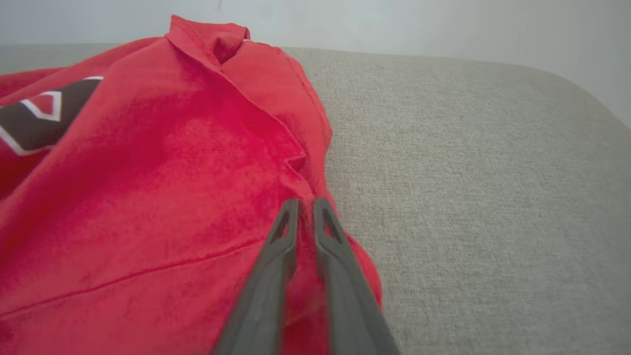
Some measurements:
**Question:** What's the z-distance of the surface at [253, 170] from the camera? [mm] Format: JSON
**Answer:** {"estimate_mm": 137}

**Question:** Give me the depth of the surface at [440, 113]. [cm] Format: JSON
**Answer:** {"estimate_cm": 18.4}

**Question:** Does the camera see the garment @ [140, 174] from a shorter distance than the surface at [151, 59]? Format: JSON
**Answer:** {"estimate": true}

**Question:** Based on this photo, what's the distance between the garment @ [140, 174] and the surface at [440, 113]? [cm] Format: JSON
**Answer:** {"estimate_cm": 19.7}

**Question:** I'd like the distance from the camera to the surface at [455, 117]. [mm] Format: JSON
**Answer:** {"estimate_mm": 182}

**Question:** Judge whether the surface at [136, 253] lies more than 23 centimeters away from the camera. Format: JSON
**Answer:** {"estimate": false}

